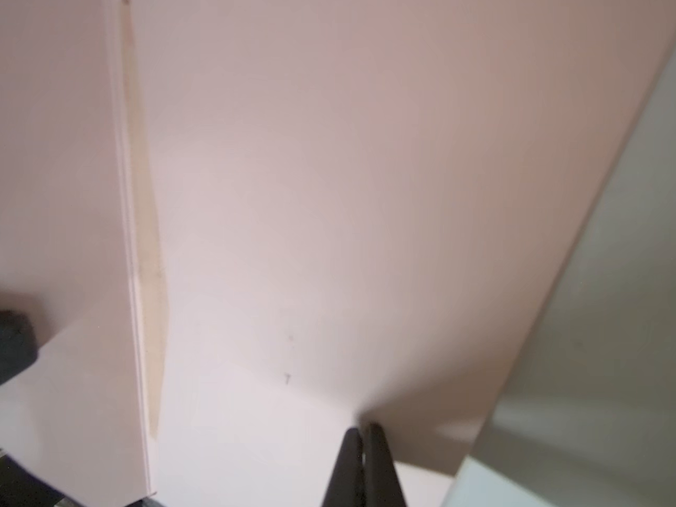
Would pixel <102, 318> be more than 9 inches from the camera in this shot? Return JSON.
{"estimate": false}
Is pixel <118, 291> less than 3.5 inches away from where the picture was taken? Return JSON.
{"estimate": false}
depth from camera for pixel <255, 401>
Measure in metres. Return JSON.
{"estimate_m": 0.116}
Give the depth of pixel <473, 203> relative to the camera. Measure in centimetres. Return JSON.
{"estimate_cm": 6.3}
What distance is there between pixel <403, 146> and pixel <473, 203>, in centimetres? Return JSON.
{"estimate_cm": 1.6}
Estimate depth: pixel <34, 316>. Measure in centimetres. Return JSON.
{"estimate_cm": 10.6}
